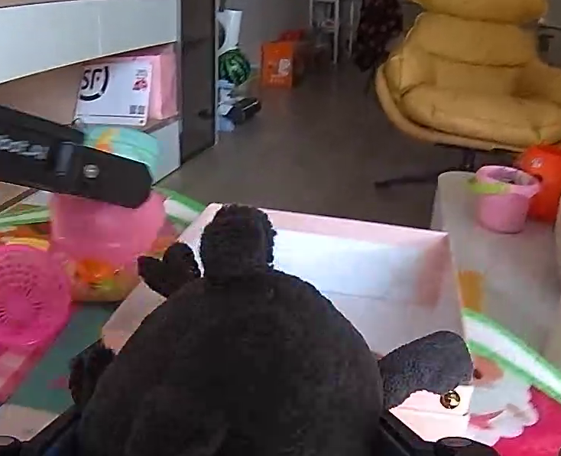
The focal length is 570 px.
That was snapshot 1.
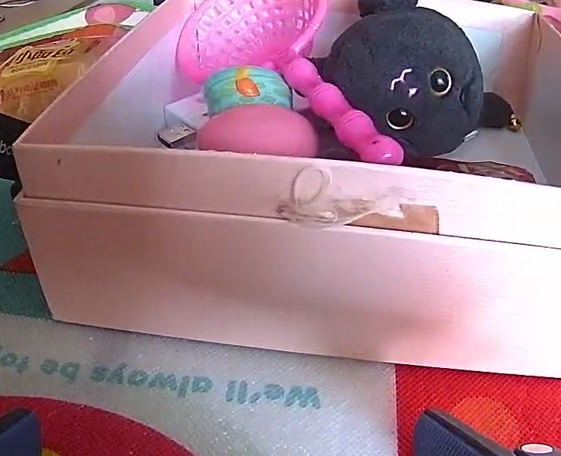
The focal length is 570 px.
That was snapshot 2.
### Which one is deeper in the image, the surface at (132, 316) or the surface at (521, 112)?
surface at (521, 112)

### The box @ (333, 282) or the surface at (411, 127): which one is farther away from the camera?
surface at (411, 127)

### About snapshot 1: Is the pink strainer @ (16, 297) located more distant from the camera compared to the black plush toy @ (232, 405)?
Yes

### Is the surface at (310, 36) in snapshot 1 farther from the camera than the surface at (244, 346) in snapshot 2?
Yes

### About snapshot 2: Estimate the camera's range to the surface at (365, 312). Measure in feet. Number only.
0.5

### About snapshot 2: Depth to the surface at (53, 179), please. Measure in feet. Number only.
0.5

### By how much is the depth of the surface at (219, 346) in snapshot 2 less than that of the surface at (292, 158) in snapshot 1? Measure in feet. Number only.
8.0

